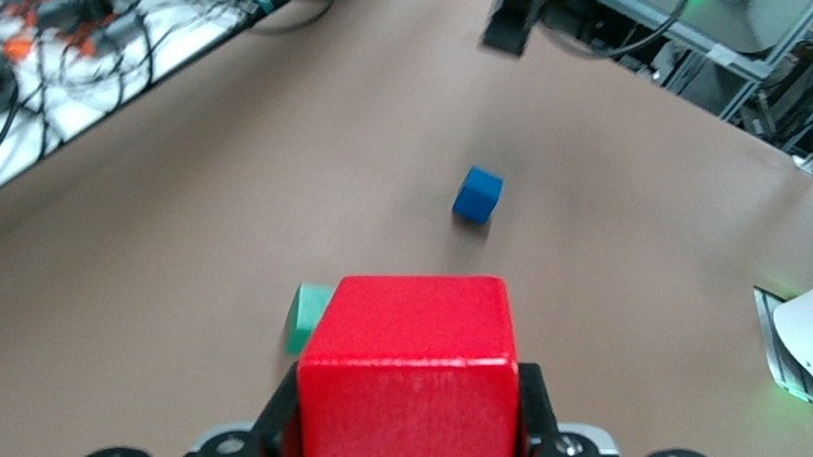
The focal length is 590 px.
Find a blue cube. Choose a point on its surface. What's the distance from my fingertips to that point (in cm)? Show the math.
Where the fingertips would meet: at (414, 393), depth ≈ 16.4 cm
Blue cube: at (478, 195), depth ≈ 80.4 cm
Ahead = object depth − fingertip depth = 80.4 − 16.4 = 64.0 cm
Right of the fingertips ≈ 4.8 cm
Down from the fingertips ≈ -3.1 cm
Total distance = √(ahead² + right² + down²) = √(64.0² + 4.8² + (-3.1)²) = 64.3 cm
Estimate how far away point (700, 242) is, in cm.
102.7
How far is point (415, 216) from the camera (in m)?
0.79
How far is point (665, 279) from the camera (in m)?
0.91
